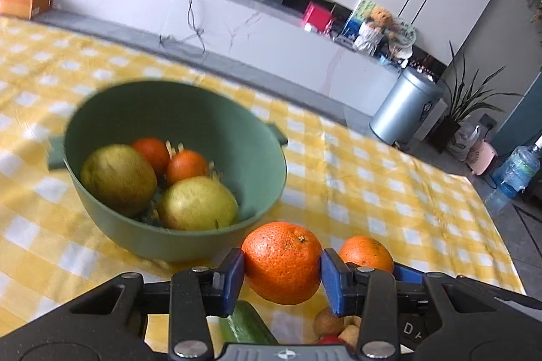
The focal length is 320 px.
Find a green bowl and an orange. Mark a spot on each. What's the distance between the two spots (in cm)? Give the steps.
Green bowl: pixel (199, 118), depth: about 34.3 cm
Orange: pixel (280, 252), depth: about 14.1 cm
Difference in the image plane: about 13.7 cm
Depth difference = 34.3 - 14.1 = 20.2 cm
Straight-line distance = sqrt(difference in the image plane^2 + depth difference^2) = sqrt(13.7^2 + 20.2^2) = 24.4 cm
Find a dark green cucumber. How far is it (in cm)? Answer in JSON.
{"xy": [245, 326], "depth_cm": 21.5}
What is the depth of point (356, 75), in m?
1.693
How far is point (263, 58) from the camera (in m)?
1.631
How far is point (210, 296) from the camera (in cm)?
10.0
